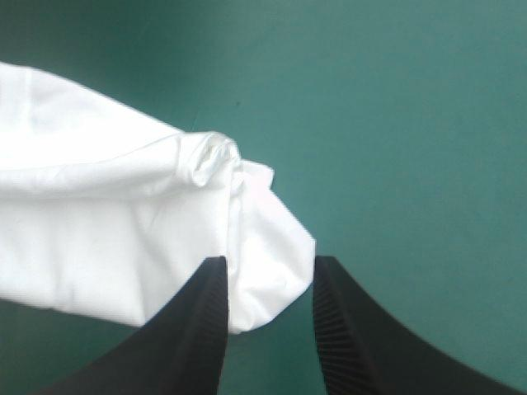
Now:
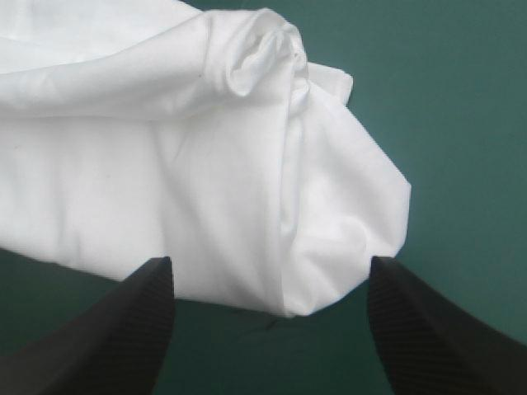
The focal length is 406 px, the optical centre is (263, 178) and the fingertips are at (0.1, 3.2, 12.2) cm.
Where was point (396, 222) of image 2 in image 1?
[306, 265]
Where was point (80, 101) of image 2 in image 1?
[83, 186]
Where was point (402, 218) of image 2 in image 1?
[310, 262]
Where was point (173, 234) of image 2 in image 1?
[148, 280]
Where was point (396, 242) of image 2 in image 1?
[307, 278]
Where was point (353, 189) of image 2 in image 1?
[276, 243]
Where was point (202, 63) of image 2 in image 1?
[174, 166]
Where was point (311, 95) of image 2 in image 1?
[245, 182]
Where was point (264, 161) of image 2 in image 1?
[215, 226]
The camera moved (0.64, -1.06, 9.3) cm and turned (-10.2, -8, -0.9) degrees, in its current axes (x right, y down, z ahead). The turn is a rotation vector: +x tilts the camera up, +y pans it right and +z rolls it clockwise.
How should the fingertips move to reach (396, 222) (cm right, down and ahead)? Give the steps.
Same point in image 1: (306, 265)
Lens distortion: small
Without the rotation = (306, 265) rotated by (10.2, 8, 0.9) degrees = (362, 194)
Shift in x = 362 - 396 = -34 px
Pixels from centre = 362 - 263 = 99 px
Depth = (focal length * move right - pixels from centre * move ahead) / shift = (406 * 0.64 - 99 * 9.3) / (-34) = (259.84 - 920.7) / (-34) = -660.86 / (-34) = 19.4 cm
Right of the camera = (x - centre x) * depth / focal length = (396 - 263) * 19.4 / 406 = 6.4 cm
Down from the camera = (y - centre y) * depth / focal length = (222 - 178) * 19.4 / 406 = 2.1 cm
From the fingertips = (right, down, depth) - fingertips = (6.4, 2.1, 19.4) - (0.1, 3.2, 12.2) = (6.3, -1.1, 7.2) cm
If I closed now, would that point be between the fingertips? no
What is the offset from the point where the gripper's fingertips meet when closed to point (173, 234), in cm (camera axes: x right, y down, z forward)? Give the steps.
Same point in image 1: (148, 280)
Lens distortion: small
Without the rotation = (148, 280) rotated by (10.2, 8, 0.9) degrees = (209, 203)
Shift in x = 209 - 173 = 36 px
Pixels from centre = 209 - 263 = -54 px
Depth = (focal length * move right - pixels from centre * move ahead) / shift = (406 * 0.64 - (-54) * 9.3) / 36 = (259.84 - (-502.2)) / 36 = 762.04 / 36 = 21.2 cm
Right of the camera = (x - centre x) * depth / focal length = (173 - 263) * 21.2 / 406 = -4.7 cm
Down from the camera = (y - centre y) * depth / focal length = (234 - 178) * 21.2 / 406 = 2.9 cm
From the fingertips = (right, down, depth) - fingertips = (-4.7, 2.9, 21.2) - (0.1, 3.2, 12.2) = (-4.8, -0.3, 9.0) cm
If I closed now, would that point be between the fingertips? no
